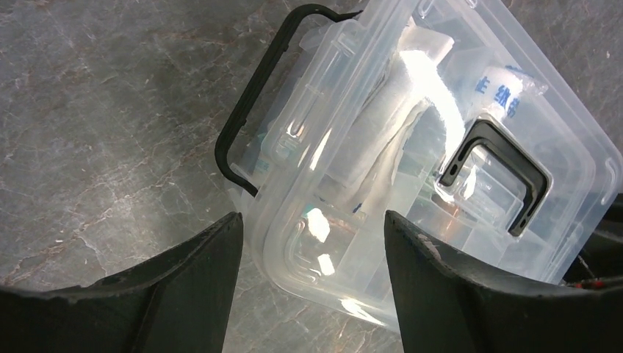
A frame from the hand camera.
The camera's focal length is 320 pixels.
The distance from the camera to the surface at (26, 180) exceeds that to the surface at (397, 91) by 5.3 cm.
Measured from the camera, the surface at (340, 33) is 13.6 cm away.
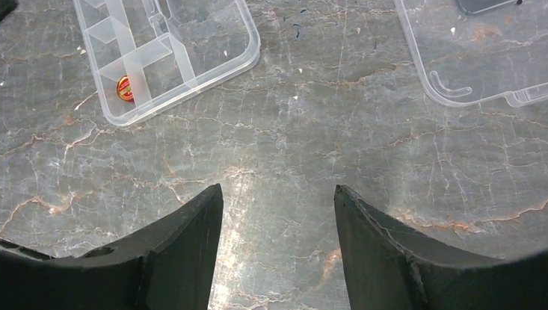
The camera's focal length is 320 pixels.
Measured from the camera, the surface at (19, 193) is 34.0 cm away.
